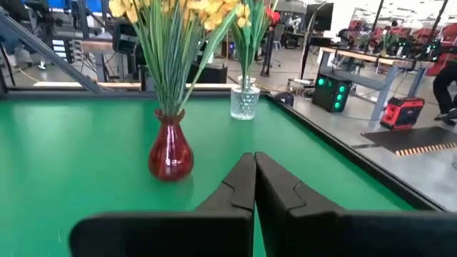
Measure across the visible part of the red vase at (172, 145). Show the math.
Physical size ≈ 9.4 cm
Edge pixels: (168, 181), (176, 118)
Apparent size = √((176 − 168)² + (181 − 118)²) = 64 px
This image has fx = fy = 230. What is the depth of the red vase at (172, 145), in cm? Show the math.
Depth = focal length × physical size / apparent size = 230 × 9.4 / 64 = 33.8 cm
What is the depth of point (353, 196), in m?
0.347
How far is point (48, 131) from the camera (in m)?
0.439
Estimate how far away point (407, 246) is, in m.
0.035
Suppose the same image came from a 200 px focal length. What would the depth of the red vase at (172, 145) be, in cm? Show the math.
Depth = focal length × physical size / apparent size = 200 × 9.4 / 64 = 29.4 cm
